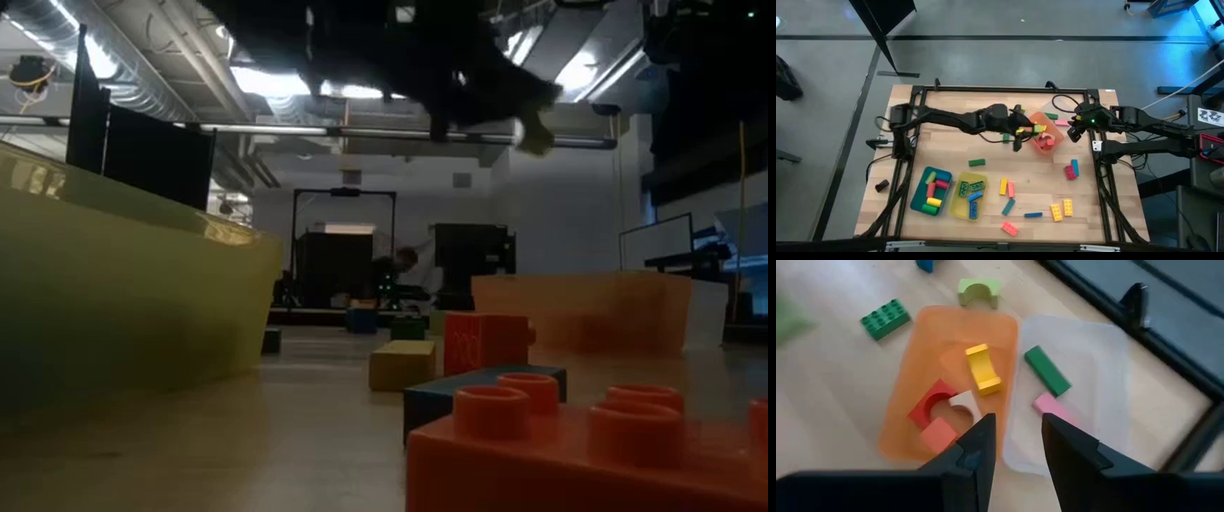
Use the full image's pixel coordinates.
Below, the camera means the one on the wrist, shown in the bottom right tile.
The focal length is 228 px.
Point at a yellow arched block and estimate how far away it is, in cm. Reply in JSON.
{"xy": [983, 369], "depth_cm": 30.7}
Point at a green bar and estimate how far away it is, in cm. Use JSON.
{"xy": [1046, 370], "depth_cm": 31.8}
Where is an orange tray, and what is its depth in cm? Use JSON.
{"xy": [909, 397], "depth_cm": 29.3}
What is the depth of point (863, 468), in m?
0.290
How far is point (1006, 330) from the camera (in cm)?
31.1
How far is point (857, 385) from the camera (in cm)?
32.4
